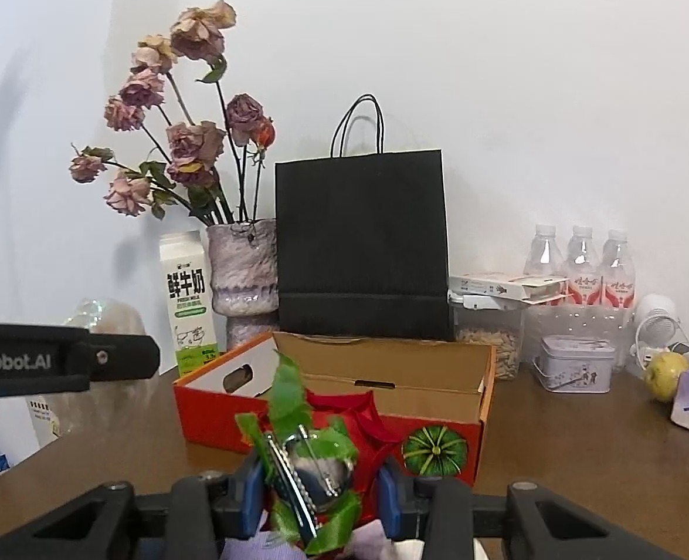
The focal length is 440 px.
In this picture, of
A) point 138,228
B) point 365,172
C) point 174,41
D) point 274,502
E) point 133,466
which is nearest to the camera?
point 274,502

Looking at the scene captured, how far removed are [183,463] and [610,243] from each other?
2.186 ft

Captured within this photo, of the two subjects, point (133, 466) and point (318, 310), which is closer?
point (133, 466)

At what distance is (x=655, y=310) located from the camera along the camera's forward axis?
541mm

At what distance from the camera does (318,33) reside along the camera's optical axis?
68.8 centimetres

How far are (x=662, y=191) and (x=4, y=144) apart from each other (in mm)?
1558

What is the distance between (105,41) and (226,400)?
0.918 meters

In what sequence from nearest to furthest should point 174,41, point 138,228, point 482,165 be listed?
point 174,41
point 482,165
point 138,228

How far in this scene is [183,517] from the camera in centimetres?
6.9

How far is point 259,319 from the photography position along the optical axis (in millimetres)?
680

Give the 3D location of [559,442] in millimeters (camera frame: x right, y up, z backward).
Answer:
(236, -166, -408)

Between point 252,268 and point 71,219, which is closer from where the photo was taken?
point 252,268

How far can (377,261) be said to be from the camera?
0.609 m

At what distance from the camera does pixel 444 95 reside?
2.135 ft

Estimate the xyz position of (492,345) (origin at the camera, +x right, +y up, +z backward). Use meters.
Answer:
(0.189, -0.078, -0.528)

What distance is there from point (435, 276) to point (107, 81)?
0.836 metres

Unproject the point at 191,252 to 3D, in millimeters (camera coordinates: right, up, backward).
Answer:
(-238, 48, -658)

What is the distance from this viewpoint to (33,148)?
0.915 meters

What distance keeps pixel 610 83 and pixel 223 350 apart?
0.813 meters

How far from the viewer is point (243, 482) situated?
9.5 centimetres

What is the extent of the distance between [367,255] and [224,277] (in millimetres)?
225

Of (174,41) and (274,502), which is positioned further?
(174,41)

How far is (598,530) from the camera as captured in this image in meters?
0.062
